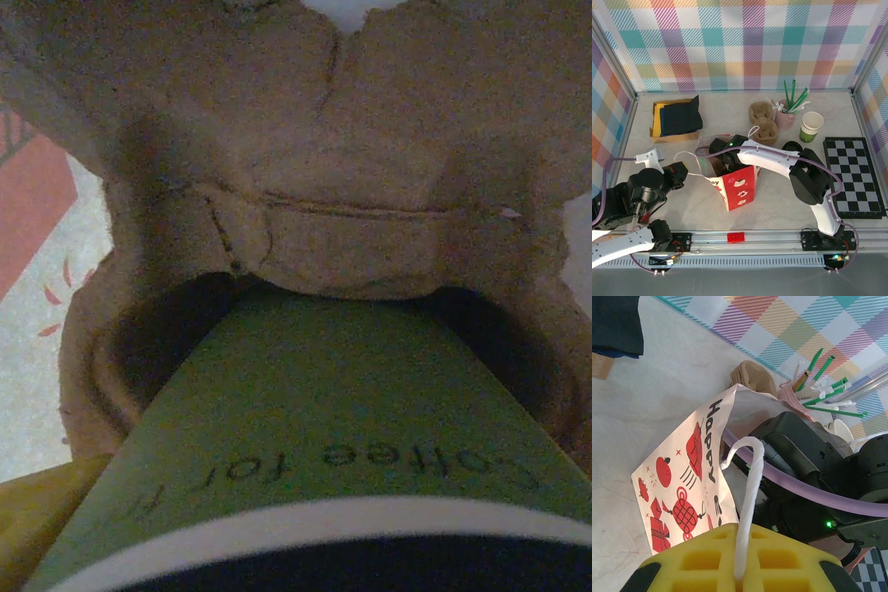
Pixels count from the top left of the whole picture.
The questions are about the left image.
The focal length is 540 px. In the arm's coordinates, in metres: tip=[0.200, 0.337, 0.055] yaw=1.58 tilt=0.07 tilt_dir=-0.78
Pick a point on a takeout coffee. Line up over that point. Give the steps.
Takeout coffee: at (335, 426)
Going straight down, the gripper lands at: (372, 325)
Offset right in the picture ≈ -0.003 m
Offset up in the picture ≈ 0.030 m (as if seen from straight overhead; perspective puts the point's pixel below the landing spot)
Picture right, in the arm's axes = (cos(yaw), sin(yaw)) = (cos(1.58), sin(1.58)) = (-0.009, 1.000)
Picture up, in the arm's axes = (-sin(yaw), cos(yaw)) = (-1.000, -0.009)
Move = offset right · picture right + offset up · picture up = -0.003 · (-0.009, 1.000) + 0.030 · (-1.000, -0.009) = (-0.030, -0.003) m
New position = tip + move = (0.200, 0.337) + (-0.030, -0.003) = (0.170, 0.334) m
Distance to move = √((-0.030)² + (-0.003)²) = 0.030 m
Lined up before the move (within 0.02 m)? 0.030 ≥ 0.02, so no
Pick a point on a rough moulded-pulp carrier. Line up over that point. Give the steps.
Rough moulded-pulp carrier: at (335, 126)
Going straight down, the gripper lands at: (372, 325)
Offset right in the picture ≈ -0.006 m
Offset up in the picture ≈ 0.054 m
Picture right, in the arm's axes = (cos(yaw), sin(yaw)) = (cos(1.58), sin(1.58)) = (-0.009, 1.000)
Picture up, in the arm's axes = (-sin(yaw), cos(yaw)) = (-1.000, -0.009)
Move = offset right · picture right + offset up · picture up = -0.006 · (-0.009, 1.000) + 0.054 · (-1.000, -0.009) = (-0.054, -0.006) m
New position = tip + move = (0.200, 0.337) + (-0.054, -0.006) = (0.146, 0.331) m
Distance to move = √((-0.054)² + (-0.006)²) = 0.054 m
Lined up before the move (within 0.02 m)? 0.054 ≥ 0.02, so no
